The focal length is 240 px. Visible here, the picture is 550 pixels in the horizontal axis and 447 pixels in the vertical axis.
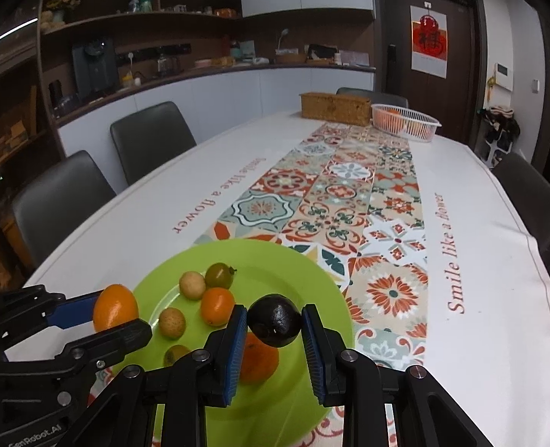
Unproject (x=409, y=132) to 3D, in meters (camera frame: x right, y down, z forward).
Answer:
(0.425, -0.302, 0.624)

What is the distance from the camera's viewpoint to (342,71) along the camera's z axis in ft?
4.551

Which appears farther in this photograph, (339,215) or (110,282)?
(339,215)

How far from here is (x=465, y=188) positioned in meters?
0.393

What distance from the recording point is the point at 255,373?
5.32 inches

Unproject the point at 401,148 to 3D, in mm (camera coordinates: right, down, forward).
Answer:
(349, -216, 562)

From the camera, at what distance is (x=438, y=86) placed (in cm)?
139.4

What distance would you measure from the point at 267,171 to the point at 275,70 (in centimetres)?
156.7

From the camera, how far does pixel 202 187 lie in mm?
416

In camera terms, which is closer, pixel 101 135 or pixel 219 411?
pixel 219 411

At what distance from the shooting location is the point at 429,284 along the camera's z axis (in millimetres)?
214

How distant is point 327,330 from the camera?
0.094 m

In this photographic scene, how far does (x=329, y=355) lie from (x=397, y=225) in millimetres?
273

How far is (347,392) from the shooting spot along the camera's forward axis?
61 millimetres

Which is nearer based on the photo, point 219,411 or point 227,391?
point 227,391

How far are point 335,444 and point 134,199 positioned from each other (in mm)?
496

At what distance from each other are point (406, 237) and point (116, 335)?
32.0 cm

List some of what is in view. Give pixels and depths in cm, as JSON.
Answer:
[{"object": "dark fruit", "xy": [274, 319], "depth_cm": 10.7}]
